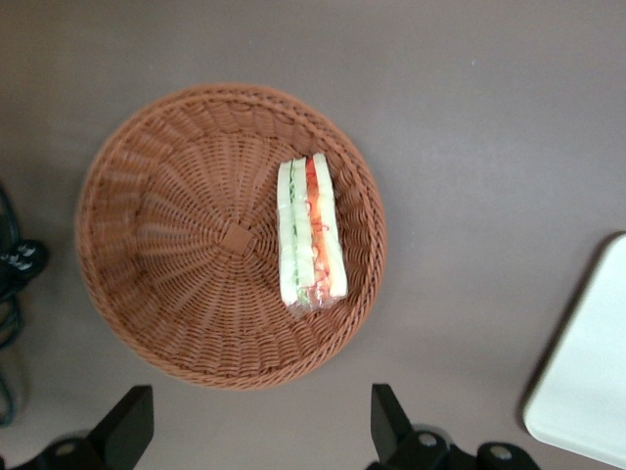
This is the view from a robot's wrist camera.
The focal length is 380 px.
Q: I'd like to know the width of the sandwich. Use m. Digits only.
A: 0.050
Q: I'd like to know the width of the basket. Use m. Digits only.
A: 0.289
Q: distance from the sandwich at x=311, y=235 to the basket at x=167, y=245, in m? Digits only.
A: 0.170
